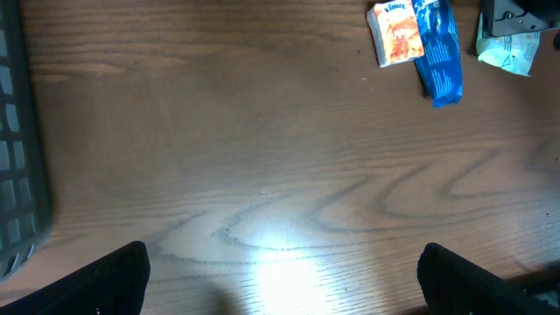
For alignment with the blue packet, what lateral step should the arm take? In millimetres, please. About 203 mm to the right.
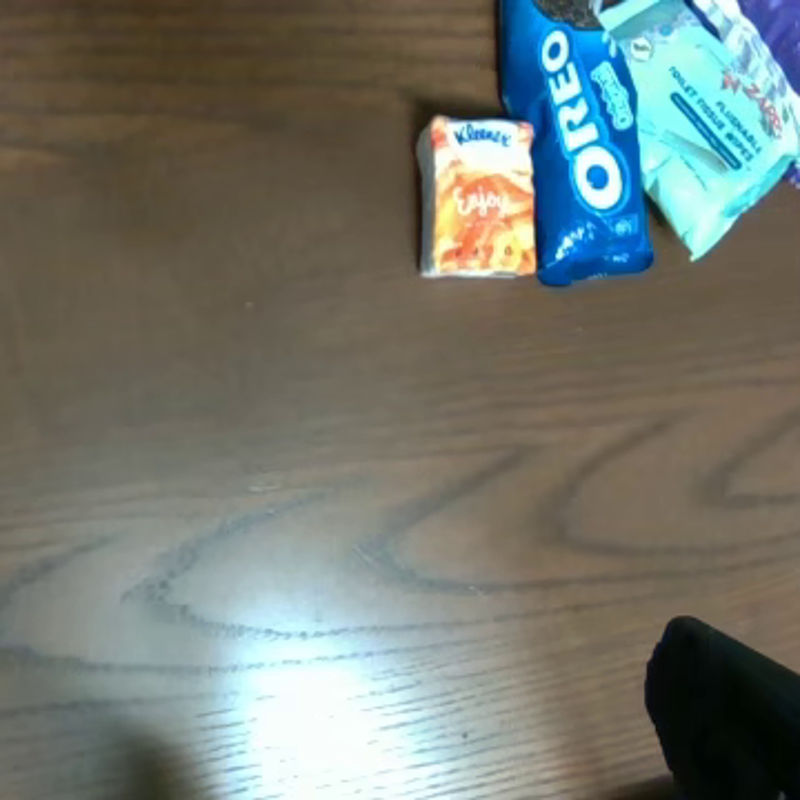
For alignment with the mint-green packet seen at (721, 141), what lateral step should the arm take? In millimetres, please. About 202 mm to the right.
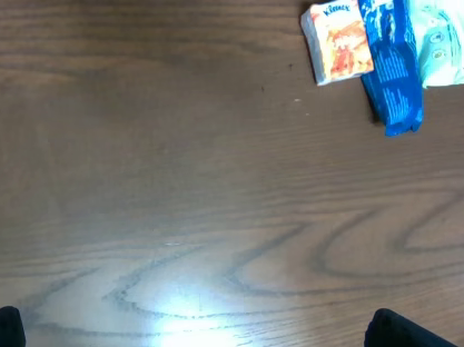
For alignment with the blue packet seen at (392, 83), what lateral step should the arm take? In millimetres, please. About 203 mm to the right.
